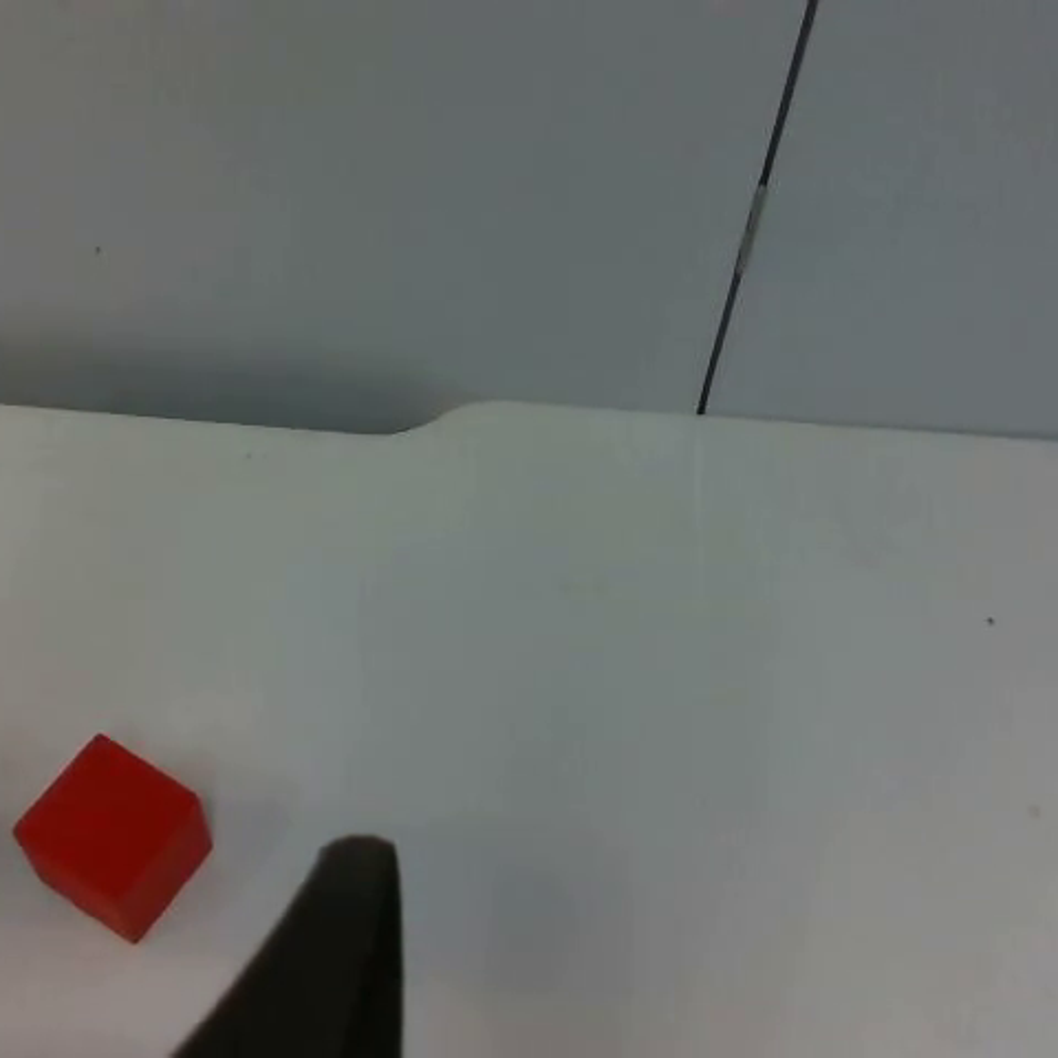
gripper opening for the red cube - 0.063 metres
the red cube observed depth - 0.486 metres
